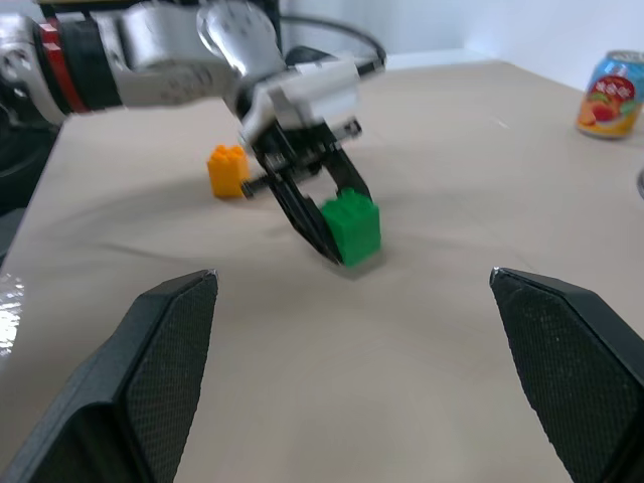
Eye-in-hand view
The spot at pixel column 295, row 210: less than 10 centimeters from camera? Yes or no? -> no
The spot at pixel column 114, row 356: less than 3 centimeters from camera? Yes or no? -> no
The spot at pixel column 147, row 323: less than 4 centimeters from camera? Yes or no? -> no
The spot at pixel column 195, row 278: less than 22 centimeters from camera? Yes or no? -> yes
The spot at pixel column 513, row 325: less than 4.1 centimeters from camera? Yes or no? -> no
